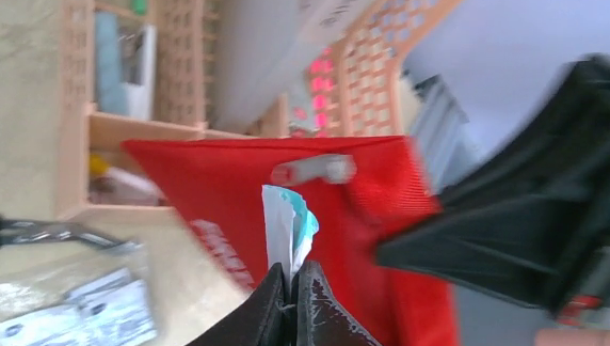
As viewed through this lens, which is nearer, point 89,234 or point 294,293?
point 294,293

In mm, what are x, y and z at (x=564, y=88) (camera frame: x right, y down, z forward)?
(107, -35, 185)

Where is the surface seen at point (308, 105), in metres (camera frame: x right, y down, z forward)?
(0.004, -0.064, 0.444)

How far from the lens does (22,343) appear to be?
324 millimetres

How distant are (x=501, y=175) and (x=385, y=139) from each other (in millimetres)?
64

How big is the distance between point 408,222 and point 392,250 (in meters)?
0.016

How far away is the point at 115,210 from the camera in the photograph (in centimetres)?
31.5

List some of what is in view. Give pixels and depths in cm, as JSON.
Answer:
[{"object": "pouch", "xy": [227, 184], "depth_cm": 19.9}]

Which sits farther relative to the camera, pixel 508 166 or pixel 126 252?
pixel 126 252

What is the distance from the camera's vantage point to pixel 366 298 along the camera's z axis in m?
0.226

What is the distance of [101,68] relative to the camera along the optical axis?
37.5cm

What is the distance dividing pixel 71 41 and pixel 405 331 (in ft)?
1.031

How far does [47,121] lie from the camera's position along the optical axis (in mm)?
371

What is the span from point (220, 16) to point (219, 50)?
0.116ft

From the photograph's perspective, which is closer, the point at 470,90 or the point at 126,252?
the point at 126,252

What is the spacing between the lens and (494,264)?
0.207 metres

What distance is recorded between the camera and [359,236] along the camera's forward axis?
0.684 ft

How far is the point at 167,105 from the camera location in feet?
1.305
